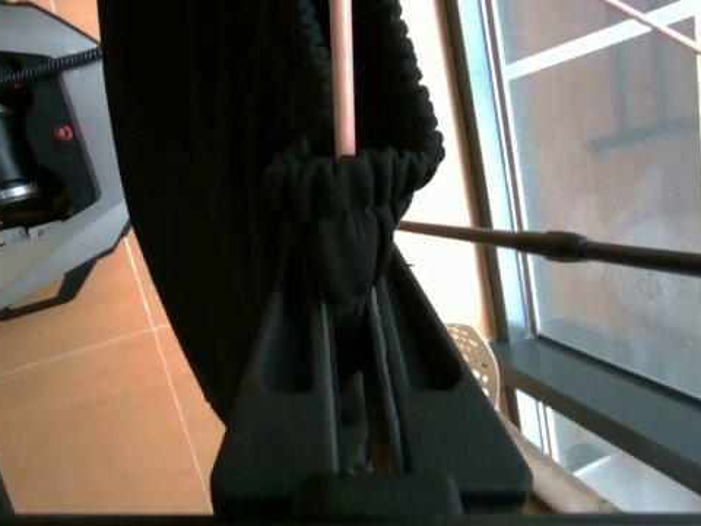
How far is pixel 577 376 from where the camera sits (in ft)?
4.093

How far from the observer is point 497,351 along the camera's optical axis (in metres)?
1.447

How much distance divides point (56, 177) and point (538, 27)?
1.248 metres

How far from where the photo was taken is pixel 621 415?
1.072 meters

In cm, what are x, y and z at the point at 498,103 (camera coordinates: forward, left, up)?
(139.1, -42.0, 45.8)

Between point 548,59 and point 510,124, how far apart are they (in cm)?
19.7

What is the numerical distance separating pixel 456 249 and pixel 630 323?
471mm

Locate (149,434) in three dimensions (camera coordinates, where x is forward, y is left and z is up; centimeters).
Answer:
(114.7, 51.0, -43.6)

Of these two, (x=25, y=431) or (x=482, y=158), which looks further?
(x=482, y=158)

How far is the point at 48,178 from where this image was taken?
81.7 cm

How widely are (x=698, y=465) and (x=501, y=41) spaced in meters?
1.114

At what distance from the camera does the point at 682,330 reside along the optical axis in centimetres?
109.5

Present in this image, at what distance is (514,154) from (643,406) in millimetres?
750

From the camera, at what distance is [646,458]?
3.268ft

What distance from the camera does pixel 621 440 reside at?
1049 millimetres

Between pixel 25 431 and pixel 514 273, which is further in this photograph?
pixel 514 273

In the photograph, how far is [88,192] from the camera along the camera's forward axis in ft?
2.639

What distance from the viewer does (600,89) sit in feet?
4.030

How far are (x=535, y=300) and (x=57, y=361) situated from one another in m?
1.314

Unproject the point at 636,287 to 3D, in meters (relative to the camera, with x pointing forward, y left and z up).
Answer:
(1.180, -0.671, -0.057)
